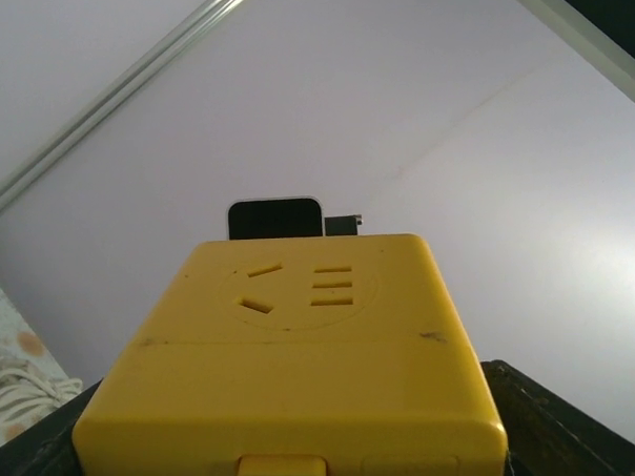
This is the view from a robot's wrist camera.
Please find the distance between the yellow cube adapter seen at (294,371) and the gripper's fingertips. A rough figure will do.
0.03 meters

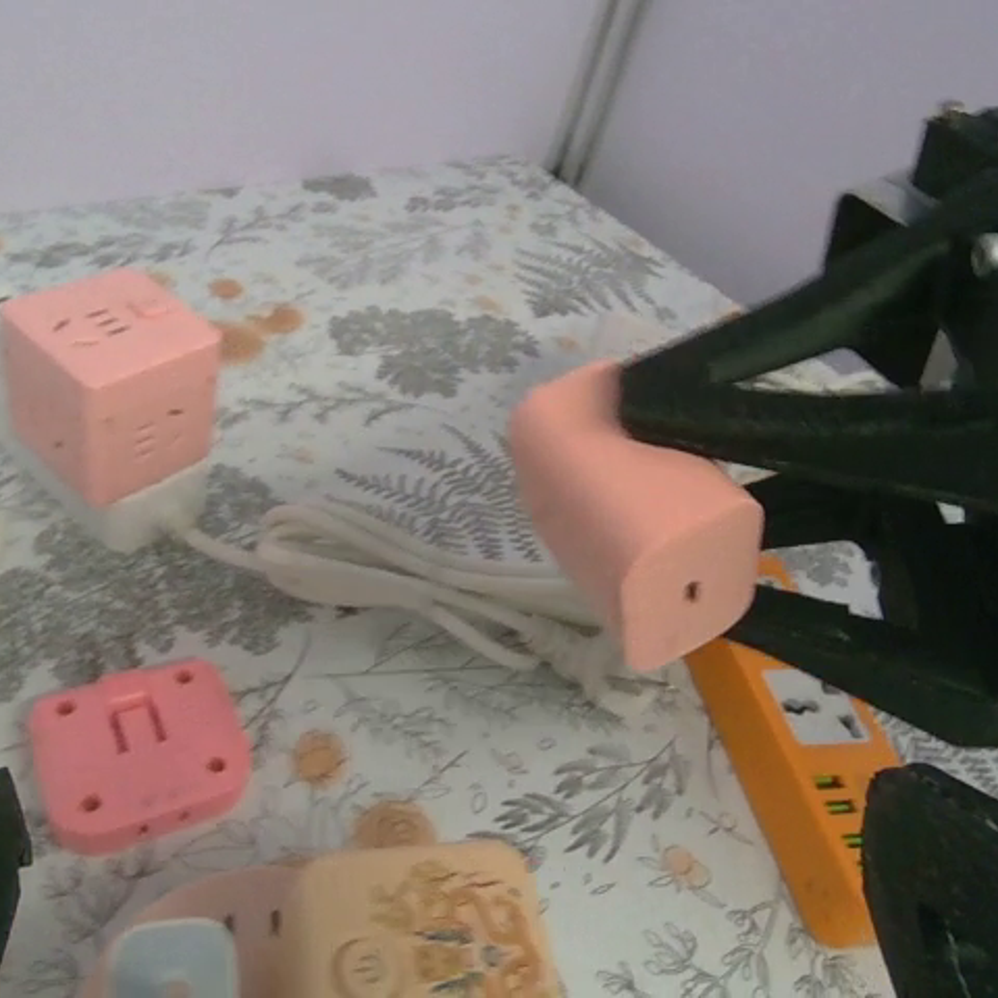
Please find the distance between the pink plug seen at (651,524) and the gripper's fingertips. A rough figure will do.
0.07 meters

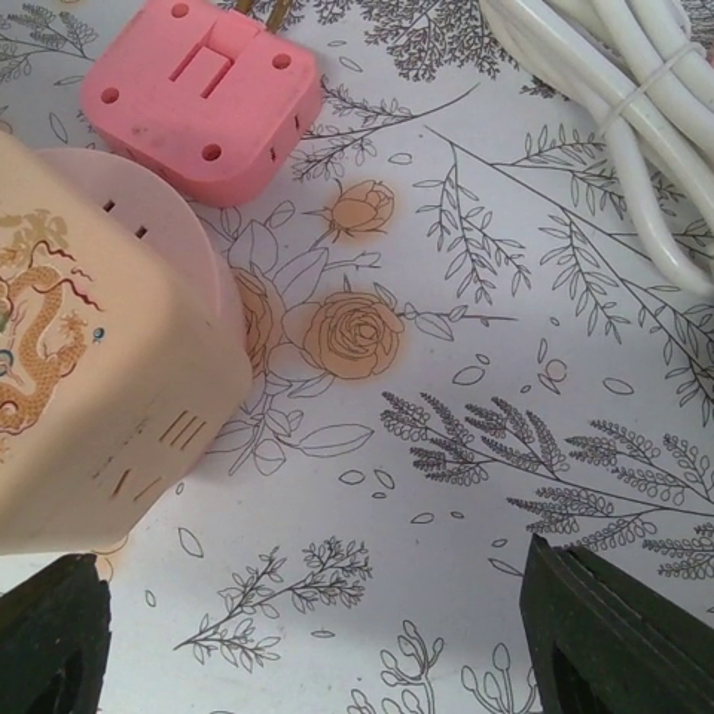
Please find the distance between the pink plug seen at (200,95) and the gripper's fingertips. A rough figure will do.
0.15 meters

